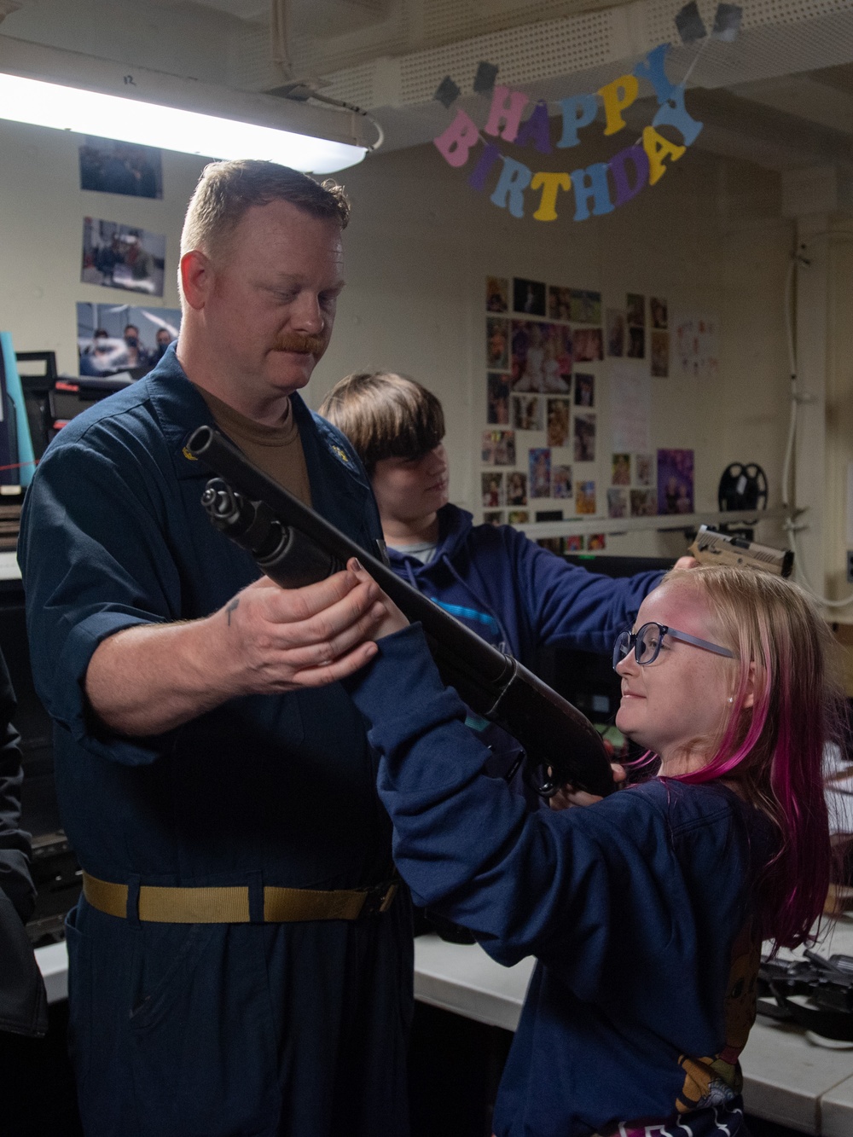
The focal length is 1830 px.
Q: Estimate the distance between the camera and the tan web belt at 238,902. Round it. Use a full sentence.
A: The depth at the tan web belt at 238,902 is 2.2 metres.
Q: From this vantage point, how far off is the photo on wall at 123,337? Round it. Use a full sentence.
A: Measured from the camera, the photo on wall at 123,337 is 3.7 metres away.
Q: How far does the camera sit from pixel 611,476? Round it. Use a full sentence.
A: Seen from the camera, pixel 611,476 lies at a depth of 5.1 metres.
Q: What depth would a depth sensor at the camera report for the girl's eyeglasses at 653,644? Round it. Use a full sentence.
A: The z-distance from the camera to the girl's eyeglasses at 653,644 is 2.1 metres.
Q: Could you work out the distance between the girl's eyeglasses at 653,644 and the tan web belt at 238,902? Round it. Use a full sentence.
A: In the real scene, the girl's eyeglasses at 653,644 and the tan web belt at 238,902 are separated by 0.6 metres, point to point.
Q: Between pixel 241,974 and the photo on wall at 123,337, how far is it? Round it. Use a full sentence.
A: The segment joining the photo on wall at 123,337 and pixel 241,974 has a length of 1.8 metres.
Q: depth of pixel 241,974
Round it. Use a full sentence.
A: Pixel 241,974 has a depth from the camera of 2.2 metres.
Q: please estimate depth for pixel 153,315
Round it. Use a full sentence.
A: As far as I can tell, pixel 153,315 is 3.7 metres from the camera.
